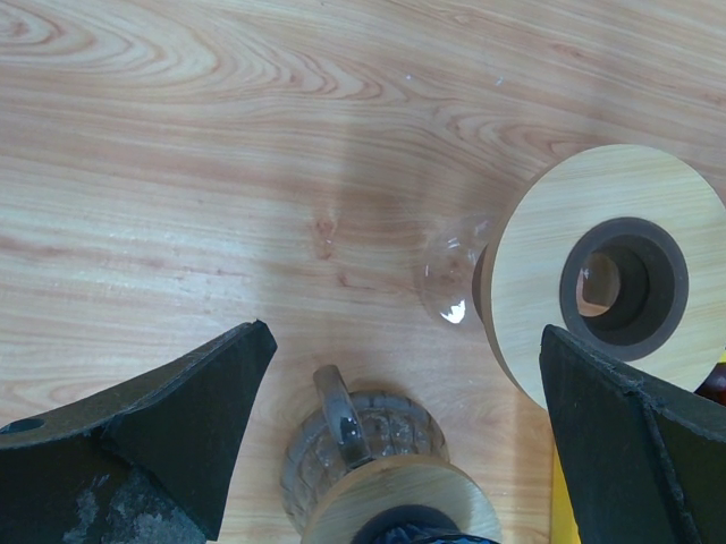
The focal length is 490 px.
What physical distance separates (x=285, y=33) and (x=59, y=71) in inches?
5.09

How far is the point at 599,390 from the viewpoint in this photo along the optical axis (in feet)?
0.329

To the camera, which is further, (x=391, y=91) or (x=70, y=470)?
(x=391, y=91)

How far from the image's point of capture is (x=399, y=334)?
0.331m

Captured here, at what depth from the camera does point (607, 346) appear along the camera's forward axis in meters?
0.195

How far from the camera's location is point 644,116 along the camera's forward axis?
0.348m

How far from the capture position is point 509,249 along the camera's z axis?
18.6 centimetres

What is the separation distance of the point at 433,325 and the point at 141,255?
0.621 feet

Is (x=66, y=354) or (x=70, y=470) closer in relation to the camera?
(x=70, y=470)

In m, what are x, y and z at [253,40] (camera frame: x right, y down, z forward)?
(-0.066, -0.141, 0.305)

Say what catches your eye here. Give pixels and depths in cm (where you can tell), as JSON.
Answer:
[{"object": "dripper", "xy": [528, 266], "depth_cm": 18.8}, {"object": "clear glass bulb", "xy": [447, 278]}, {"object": "wooden collar", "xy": [402, 511], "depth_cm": 22.5}, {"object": "ribbed glass mug", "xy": [362, 435]}, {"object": "wood counter", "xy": [141, 136], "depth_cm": 30.0}]

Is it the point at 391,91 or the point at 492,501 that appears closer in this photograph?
the point at 391,91

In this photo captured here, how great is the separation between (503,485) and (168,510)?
1.029ft

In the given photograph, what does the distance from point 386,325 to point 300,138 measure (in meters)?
0.133

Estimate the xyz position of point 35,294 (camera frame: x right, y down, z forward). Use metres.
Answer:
(-0.188, 0.013, 0.297)

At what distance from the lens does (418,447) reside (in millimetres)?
273

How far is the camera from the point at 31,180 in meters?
0.293

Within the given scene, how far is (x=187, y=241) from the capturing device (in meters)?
0.308
